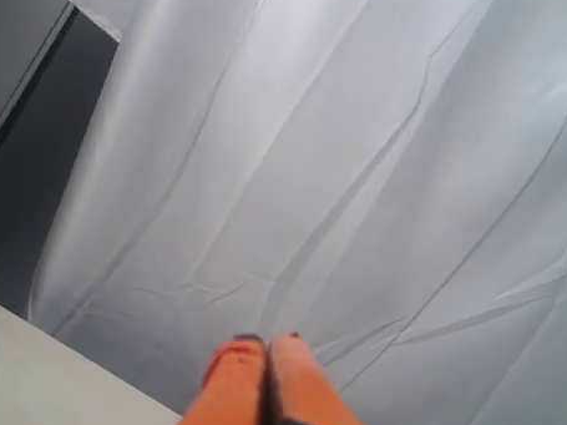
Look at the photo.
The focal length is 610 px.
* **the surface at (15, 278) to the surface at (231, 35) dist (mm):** 626
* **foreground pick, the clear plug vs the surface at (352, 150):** No clear plug visible.
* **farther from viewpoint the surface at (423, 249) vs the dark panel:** dark panel
